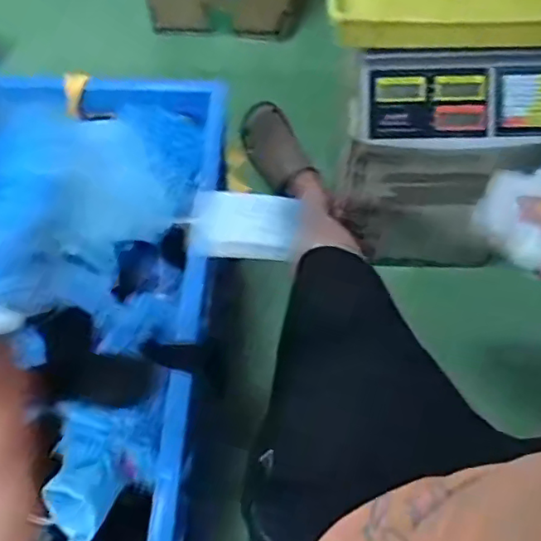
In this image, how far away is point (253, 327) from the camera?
29.45 inches

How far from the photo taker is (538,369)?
123.1cm

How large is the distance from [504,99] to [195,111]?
1.412 feet

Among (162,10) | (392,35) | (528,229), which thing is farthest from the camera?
(162,10)

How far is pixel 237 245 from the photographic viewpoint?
40.1 cm

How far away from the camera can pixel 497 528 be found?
31.2 centimetres

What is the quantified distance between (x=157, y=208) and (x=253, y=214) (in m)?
0.373

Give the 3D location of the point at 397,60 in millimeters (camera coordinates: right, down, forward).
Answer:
(167, -278, 746)

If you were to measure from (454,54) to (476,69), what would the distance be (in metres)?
0.041

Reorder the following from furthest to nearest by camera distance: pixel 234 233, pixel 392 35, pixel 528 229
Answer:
pixel 392 35
pixel 528 229
pixel 234 233

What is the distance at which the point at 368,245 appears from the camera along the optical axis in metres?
1.098

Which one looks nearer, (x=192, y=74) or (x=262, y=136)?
(x=262, y=136)

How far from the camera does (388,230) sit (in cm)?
103.6

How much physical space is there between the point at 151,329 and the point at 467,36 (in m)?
0.528

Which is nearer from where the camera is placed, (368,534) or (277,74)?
(368,534)

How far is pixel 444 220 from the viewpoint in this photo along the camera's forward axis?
995mm

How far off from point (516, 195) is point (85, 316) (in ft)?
1.519

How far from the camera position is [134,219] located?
2.422 feet

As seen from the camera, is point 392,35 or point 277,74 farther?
point 277,74

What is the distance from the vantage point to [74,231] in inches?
27.91

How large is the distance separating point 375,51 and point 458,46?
0.344ft

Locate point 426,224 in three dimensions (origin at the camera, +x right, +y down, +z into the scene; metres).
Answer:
(0.270, -0.082, 1.009)

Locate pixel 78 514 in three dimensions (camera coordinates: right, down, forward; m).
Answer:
(-0.184, 0.231, 0.561)
